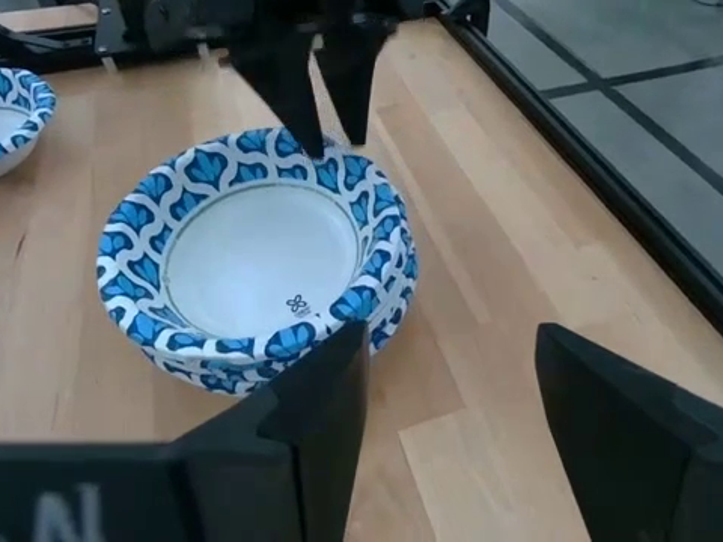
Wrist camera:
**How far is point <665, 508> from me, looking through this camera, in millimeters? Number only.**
59

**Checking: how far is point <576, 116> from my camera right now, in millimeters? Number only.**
2009

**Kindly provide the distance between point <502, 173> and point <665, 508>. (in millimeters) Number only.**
425

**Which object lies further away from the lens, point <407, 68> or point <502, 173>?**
point <407, 68>

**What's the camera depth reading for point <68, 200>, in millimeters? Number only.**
446

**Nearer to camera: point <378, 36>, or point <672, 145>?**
point <378, 36>

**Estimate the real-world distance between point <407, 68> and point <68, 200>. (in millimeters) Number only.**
382

